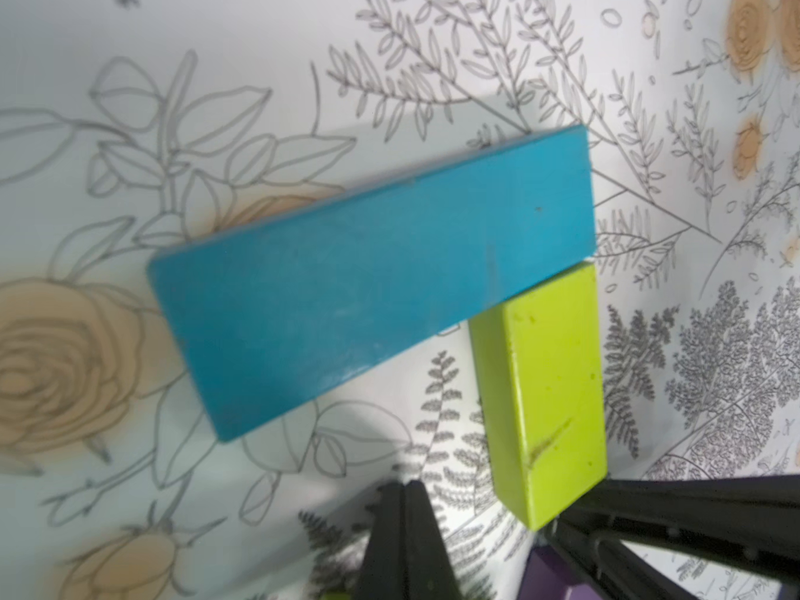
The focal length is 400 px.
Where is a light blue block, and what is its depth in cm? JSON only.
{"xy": [307, 293], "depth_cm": 6.4}
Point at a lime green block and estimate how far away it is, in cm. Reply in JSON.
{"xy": [535, 340], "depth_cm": 9.1}
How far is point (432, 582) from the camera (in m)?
0.065
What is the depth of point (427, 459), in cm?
10.0
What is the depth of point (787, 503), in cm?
9.6
